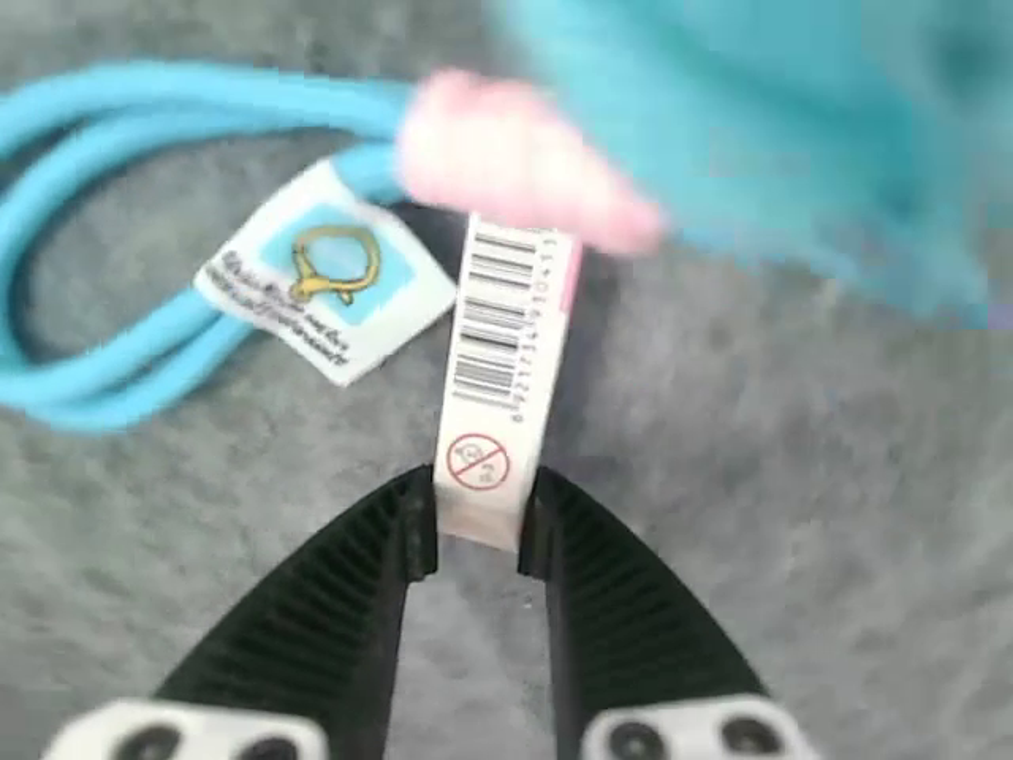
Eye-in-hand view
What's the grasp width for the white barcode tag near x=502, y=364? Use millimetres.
17 millimetres
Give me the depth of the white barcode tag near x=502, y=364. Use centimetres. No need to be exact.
11 centimetres
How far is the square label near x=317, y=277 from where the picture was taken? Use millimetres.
106 millimetres
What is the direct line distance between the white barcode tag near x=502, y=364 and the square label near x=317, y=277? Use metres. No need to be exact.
0.03 metres
